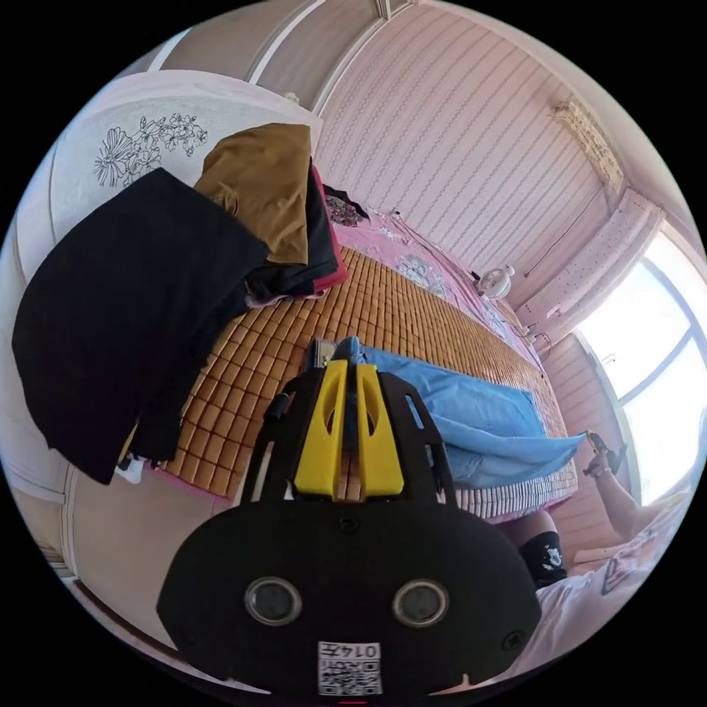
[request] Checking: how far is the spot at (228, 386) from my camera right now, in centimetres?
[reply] around 34.8 cm
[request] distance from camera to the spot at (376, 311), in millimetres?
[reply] around 681 mm
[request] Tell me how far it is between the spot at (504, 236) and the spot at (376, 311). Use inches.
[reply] around 90.4 in
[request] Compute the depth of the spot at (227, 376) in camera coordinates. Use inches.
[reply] around 14.0 in
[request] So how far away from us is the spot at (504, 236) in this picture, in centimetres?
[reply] around 173.8 cm
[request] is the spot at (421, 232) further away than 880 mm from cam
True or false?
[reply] true
